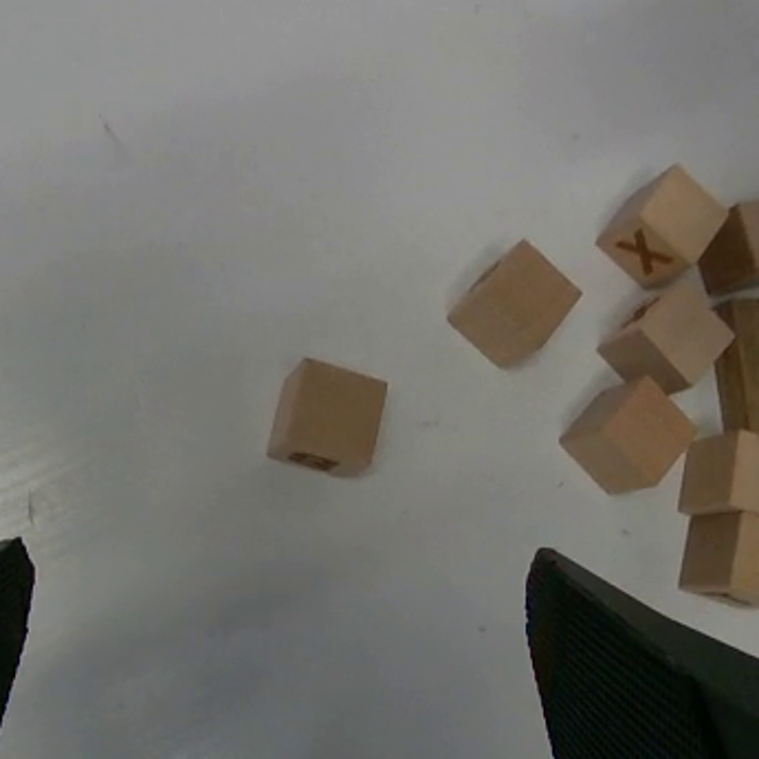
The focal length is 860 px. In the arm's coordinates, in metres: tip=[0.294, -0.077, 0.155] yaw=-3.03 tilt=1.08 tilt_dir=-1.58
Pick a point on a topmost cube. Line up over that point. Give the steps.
Topmost cube: at (669, 221)
Going straight down, the gripper lands at: (192, 590)
Offset right in the image ≈ 0.172 m
Offset up in the image ≈ 0.141 m
Image right, in the arm's axes = (cos(yaw), sin(yaw)) = (cos(-3.03), sin(-3.03)) = (-0.994, -0.111)
Image up, in the arm's axes = (-sin(yaw), cos(yaw)) = (0.111, -0.994)
Move = offset right × image right + offset up × image up = 0.172 × (-0.994, -0.111) + 0.141 × (0.111, -0.994) = (-0.155, -0.159) m
New position = tip + move = (0.294, -0.077) + (-0.155, -0.159) = (0.139, -0.236) m
Distance to move = √((-0.155)² + (-0.159)²) = 0.222 m
Lined up before the move (within 0.02 m)? 0.222 ≥ 0.02, so no
